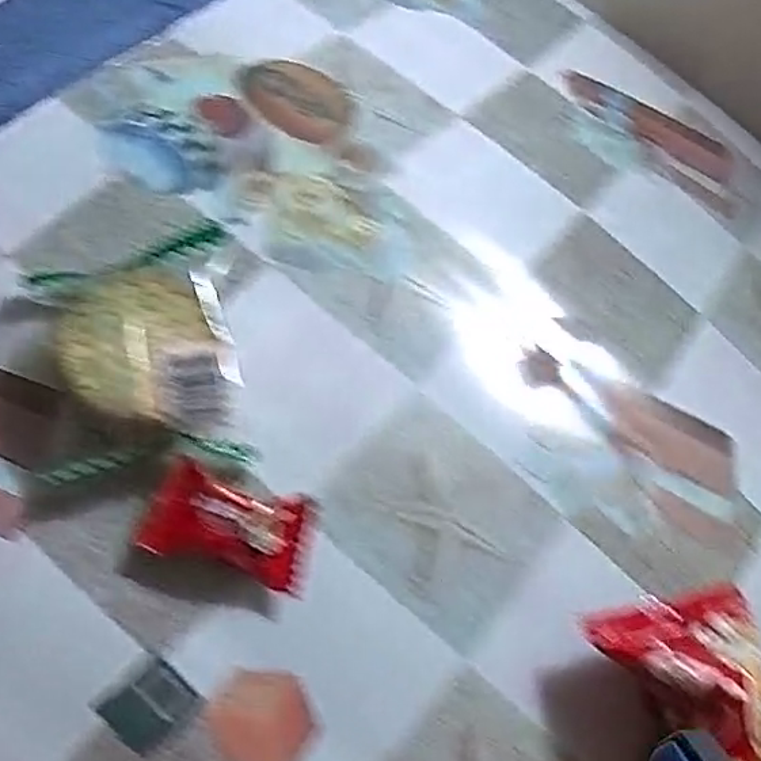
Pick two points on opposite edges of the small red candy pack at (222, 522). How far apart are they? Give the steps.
Physical size: about 4.7 cm
Endpoints: (150, 501), (309, 548)
Size in the image = sqrt((309 - 150)^2 + (548 - 501)^2) = 166 px
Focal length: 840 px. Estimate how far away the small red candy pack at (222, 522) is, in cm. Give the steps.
Depth = focal length * physical size / size in the image = 840 * 4.7 / 166 = 23.8 cm
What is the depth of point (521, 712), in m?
0.24
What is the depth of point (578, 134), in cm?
34.0
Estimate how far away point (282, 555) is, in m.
0.24
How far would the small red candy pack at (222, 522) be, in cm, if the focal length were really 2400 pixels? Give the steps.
Depth = focal length * physical size / size in the image = 2400 * 4.7 / 166 = 68.0 cm
